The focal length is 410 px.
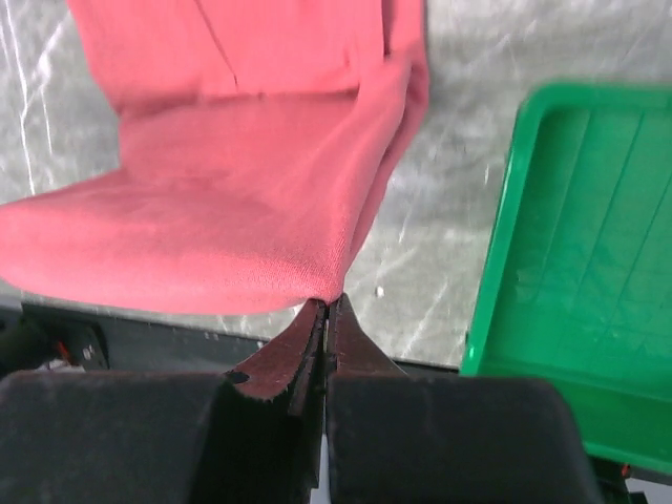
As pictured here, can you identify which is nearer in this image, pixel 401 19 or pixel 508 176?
pixel 508 176

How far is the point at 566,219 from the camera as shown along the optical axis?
284 mm

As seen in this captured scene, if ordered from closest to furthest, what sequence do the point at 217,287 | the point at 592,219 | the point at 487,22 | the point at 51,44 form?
the point at 217,287 → the point at 487,22 → the point at 592,219 → the point at 51,44

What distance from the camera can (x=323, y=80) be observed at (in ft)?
0.90

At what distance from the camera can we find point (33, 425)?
31mm

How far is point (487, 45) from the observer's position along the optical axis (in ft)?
0.83

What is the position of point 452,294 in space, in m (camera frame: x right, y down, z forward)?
(0.088, 0.036, 0.338)

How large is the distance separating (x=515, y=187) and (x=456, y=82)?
88 millimetres

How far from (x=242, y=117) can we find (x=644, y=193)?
0.28 metres

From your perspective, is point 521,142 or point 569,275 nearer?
point 521,142

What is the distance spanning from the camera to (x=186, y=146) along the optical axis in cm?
30.0

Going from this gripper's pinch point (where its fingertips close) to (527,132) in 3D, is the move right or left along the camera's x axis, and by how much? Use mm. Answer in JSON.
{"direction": "right", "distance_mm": 100}

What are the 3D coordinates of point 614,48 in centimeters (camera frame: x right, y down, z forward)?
(15.7, -11.6, 23.6)

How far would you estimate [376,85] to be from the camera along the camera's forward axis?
247mm

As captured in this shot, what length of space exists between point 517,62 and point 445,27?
0.161ft

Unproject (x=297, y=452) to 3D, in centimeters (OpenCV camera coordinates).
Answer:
(-0.7, 3.0, 6.0)

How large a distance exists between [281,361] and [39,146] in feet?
1.40

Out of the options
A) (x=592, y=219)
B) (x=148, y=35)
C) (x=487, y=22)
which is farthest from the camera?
(x=148, y=35)

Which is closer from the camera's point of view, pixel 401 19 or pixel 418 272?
pixel 401 19

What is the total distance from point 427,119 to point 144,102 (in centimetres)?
22.1

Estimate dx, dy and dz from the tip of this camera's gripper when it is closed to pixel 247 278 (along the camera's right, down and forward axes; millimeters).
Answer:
(-28, -8, -6)

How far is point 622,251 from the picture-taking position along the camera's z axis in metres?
0.28

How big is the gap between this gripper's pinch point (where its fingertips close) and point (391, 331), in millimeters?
234

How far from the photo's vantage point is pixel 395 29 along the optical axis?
0.26m

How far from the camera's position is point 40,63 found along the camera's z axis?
34.6 centimetres

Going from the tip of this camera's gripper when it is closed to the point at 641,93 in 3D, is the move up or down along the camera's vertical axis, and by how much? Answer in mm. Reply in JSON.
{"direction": "up", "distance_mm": 91}

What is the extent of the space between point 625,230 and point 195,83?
322 mm
